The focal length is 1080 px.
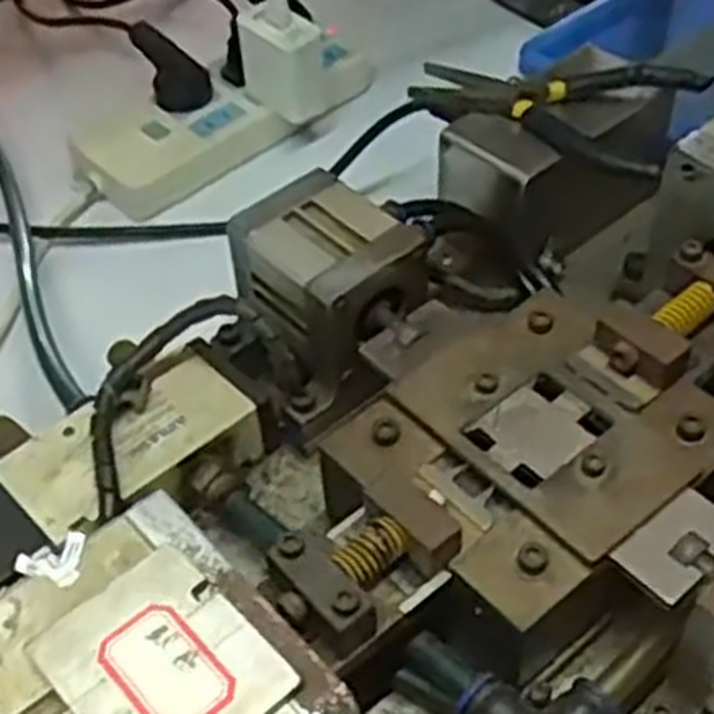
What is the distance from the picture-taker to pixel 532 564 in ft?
1.13

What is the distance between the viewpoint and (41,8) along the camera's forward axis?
2.592 feet

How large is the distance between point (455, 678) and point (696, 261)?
0.18 m

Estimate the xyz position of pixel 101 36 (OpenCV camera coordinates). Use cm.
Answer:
(-17.5, -21.9, 73.8)

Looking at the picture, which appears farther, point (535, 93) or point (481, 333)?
point (535, 93)

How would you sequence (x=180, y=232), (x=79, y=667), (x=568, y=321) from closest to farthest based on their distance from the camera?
(x=79, y=667) → (x=568, y=321) → (x=180, y=232)

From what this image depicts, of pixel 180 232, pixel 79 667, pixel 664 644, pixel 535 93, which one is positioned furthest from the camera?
pixel 180 232

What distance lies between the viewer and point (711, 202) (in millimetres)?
424

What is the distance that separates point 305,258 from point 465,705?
176mm

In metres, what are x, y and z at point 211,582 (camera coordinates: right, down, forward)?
(-0.041, 0.064, 0.302)

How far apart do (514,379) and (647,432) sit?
0.05m

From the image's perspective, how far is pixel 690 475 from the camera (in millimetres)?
367

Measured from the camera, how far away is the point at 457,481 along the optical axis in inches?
14.58

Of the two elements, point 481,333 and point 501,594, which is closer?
point 501,594

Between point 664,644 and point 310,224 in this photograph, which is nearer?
point 664,644

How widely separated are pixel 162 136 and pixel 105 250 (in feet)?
0.28

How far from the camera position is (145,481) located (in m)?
0.40

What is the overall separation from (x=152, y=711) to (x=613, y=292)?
0.31 m

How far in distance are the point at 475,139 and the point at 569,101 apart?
1.91 inches

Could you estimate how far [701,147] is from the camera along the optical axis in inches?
16.90

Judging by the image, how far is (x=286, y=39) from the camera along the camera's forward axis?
60.8 cm

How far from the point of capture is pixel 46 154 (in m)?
0.68

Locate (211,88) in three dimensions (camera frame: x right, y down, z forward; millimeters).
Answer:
(-88, -161, 648)
